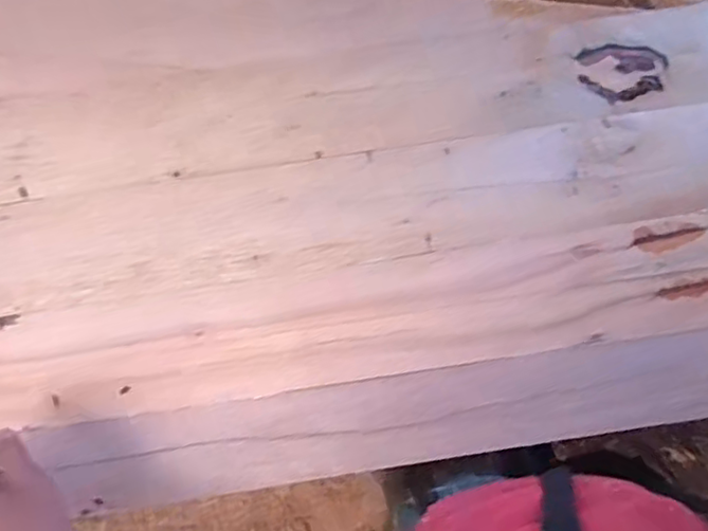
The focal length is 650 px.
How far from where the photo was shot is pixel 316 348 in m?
0.634

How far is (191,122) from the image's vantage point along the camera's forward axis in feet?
2.211

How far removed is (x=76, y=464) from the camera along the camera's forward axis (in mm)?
648

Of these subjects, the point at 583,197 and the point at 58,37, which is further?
the point at 58,37

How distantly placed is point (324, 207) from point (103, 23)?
0.336 meters

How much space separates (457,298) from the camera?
62.4cm

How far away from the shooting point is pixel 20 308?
67.7cm

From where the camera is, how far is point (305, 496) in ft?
4.939

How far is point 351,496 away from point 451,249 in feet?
3.331

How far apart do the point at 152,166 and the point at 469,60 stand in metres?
0.336

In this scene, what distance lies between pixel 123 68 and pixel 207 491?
0.435 metres

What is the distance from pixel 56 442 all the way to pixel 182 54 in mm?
394

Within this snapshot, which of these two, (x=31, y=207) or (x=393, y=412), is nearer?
(x=393, y=412)

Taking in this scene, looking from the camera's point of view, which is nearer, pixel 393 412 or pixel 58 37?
pixel 393 412

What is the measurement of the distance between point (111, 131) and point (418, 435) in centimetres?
42.8

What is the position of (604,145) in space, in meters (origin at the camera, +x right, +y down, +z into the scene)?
(0.253, -0.121, 0.622)

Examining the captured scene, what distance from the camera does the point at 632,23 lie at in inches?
24.71

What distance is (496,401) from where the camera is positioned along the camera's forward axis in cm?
60.7

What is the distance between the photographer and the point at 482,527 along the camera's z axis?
0.527 metres

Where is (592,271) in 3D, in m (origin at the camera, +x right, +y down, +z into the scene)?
(0.231, 0.005, 0.614)

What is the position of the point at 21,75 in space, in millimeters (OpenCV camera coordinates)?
(-356, -209, 722)
